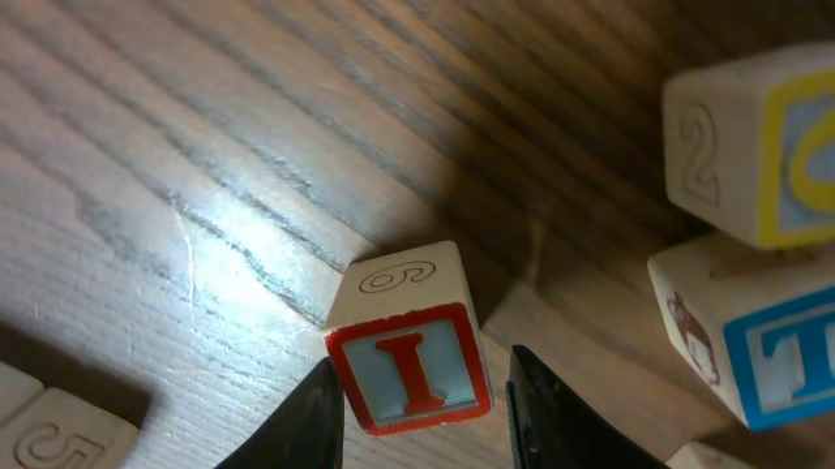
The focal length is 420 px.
Where does the red-faced cube lie vertically with respect to the gripper's line of approach, according to the wrist camera?
1.7 centimeters up.

To get my fingers lined up with the red-faced cube, which way and how far do I move sideways?
0.2 centimeters left.

